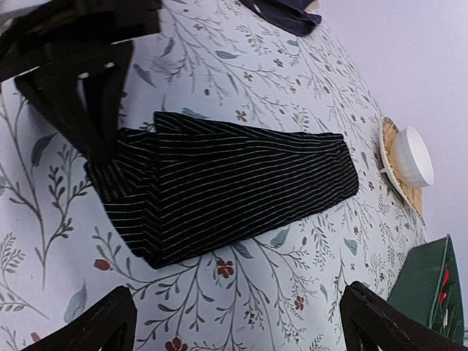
Direction check: does moving the dark cloth at pixel <288, 14> to the striped cloth at pixel <195, 186> mean going left or right in the image?
left
If the robot picked up the dark cloth at pixel <288, 14> and set it down at the striped cloth at pixel <195, 186>, would the object move farther from the camera or closer to the camera?
closer
Say whether the dark cloth at pixel <288, 14> appears up or down from the striped cloth at pixel <195, 186> in the image.
up
Is the striped cloth at pixel <195, 186> narrow enough relative to a 7 inches gripper opening?
yes
